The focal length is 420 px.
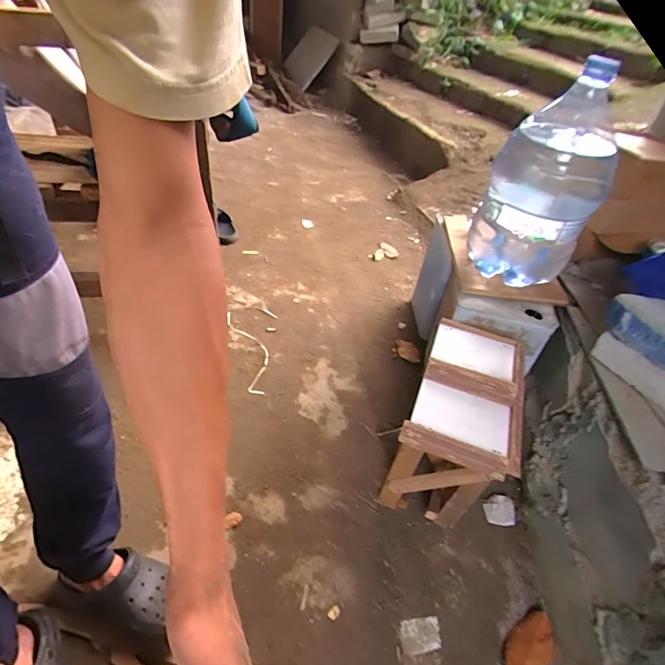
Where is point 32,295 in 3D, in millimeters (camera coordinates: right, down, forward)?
(-331, -40, 460)

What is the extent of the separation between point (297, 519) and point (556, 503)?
21.79 inches

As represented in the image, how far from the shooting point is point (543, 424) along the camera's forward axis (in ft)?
3.292

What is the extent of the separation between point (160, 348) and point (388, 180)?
2.146m

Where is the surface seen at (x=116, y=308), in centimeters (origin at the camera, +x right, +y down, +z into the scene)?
(-14.2, -1.6, 27.4)

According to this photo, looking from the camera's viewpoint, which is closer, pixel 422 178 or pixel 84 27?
pixel 84 27

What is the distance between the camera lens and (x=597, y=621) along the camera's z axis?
2.374ft

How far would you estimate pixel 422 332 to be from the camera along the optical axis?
139.9 centimetres

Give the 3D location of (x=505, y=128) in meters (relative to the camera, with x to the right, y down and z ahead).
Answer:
(0.866, -1.019, 2.086)

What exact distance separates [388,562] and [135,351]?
0.792 metres

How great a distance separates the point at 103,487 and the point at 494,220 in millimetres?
930

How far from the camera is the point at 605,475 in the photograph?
0.774 meters

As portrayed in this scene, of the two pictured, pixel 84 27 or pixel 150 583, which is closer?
pixel 84 27

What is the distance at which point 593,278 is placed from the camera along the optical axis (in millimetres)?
1099

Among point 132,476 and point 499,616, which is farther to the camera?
point 132,476

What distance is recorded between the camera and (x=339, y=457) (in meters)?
1.030

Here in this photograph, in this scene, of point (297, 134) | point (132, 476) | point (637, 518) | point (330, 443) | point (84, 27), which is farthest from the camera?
point (297, 134)

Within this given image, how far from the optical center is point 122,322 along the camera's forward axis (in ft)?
0.899

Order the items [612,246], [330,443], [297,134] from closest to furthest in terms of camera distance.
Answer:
[330,443] → [612,246] → [297,134]

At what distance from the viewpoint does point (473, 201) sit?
71.81 inches

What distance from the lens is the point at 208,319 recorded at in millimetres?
284

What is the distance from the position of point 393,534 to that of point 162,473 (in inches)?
29.43

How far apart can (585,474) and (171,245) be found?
0.891 meters
